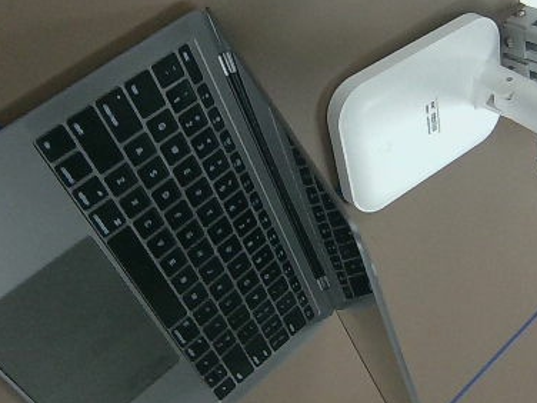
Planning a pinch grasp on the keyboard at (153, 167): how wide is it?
10.4 centimeters, roughly.
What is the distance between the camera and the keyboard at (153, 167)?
Around 40.4 centimeters.
